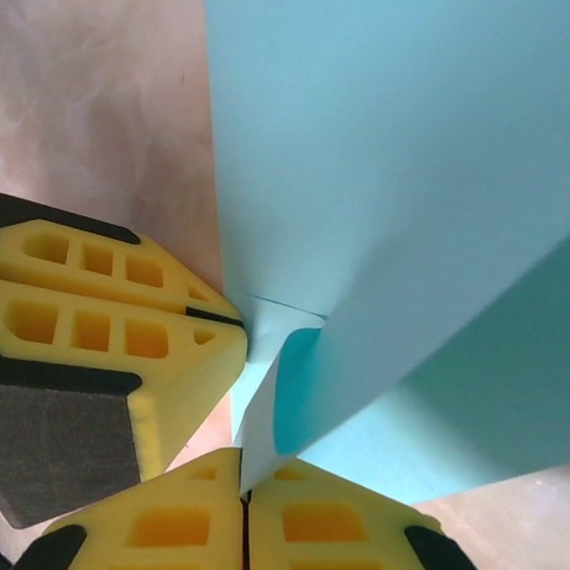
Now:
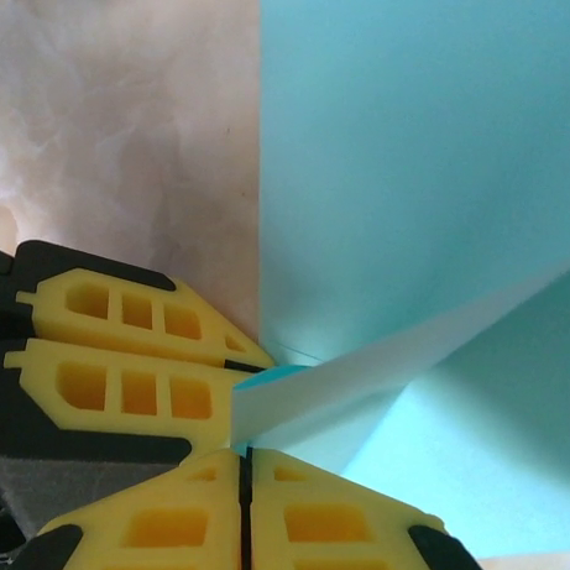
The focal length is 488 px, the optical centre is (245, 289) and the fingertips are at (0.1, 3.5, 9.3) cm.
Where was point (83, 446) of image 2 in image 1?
[27, 374]
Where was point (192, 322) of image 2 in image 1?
[154, 272]
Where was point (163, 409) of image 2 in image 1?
[116, 347]
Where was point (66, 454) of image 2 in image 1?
[8, 380]
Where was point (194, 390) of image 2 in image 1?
[151, 332]
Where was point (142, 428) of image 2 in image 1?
[91, 362]
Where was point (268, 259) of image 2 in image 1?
[224, 203]
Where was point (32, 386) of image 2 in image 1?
out of view
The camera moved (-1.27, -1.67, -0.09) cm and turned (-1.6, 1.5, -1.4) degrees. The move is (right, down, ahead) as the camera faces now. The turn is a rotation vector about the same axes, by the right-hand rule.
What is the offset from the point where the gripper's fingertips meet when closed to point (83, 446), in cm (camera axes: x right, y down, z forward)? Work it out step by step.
Same point in image 1: (27, 374)
Lens distortion: small
With the camera's turn undone = (27, 374) rotated by (1.6, -1.5, 1.4) degrees = (11, 355)
Disparity in y = 355 − 446 = -91 px
Pixels from centre = 355 − 289 = 66 px
Depth = (focal length × move down − pixels from centre × move ahead) ÷ disparity = (488 × (-1.67) − 66 × (-0.09)) ÷ (-91) = (-814.96 − (-5.94)) ÷ (-91) = -809.02 ÷ (-91) = 8.9 cm
Right of the camera = (x − centre x) × depth ÷ focal length = (83 − 245) × 8.9 ÷ 488 = -3.0 cm
Down from the camera = (y − centre y) × depth ÷ focal length = (446 − 289) × 8.9 ÷ 488 = 2.9 cm
Offset = (right, down, depth) − fingertips = (-3.0, 2.9, 8.9) − (0.1, 3.5, 9.3) = (-3.1, -0.6, -0.4) cm
Between the fingers? maybe
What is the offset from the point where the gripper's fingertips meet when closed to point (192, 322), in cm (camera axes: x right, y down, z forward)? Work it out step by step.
Same point in image 1: (154, 272)
Lens distortion: small
With the camera's turn undone = (154, 272) rotated by (1.6, -1.5, 1.4) degrees = (141, 256)
Disparity in y = 256 − 322 = -66 px
Pixels from centre = 256 − 289 = -33 px
Depth = (focal length × move down − pixels from centre × move ahead) ÷ disparity = (488 × (-1.67) − (-33) × (-0.09)) ÷ (-66) = (-814.96 − 2.97) ÷ (-66) = -817.93 ÷ (-66) = 12.4 cm
Right of the camera = (x − centre x) × depth ÷ focal length = (192 − 245) × 12.4 ÷ 488 = -1.3 cm
Down from the camera = (y − centre y) × depth ÷ focal length = (322 − 289) × 12.4 ÷ 488 = 0.8 cm
Offset = (right, down, depth) − fingertips = (-1.3, 0.8, 12.4) − (0.1, 3.5, 9.3) = (-1.4, -2.7, 3.1) cm
Between the fingers? no
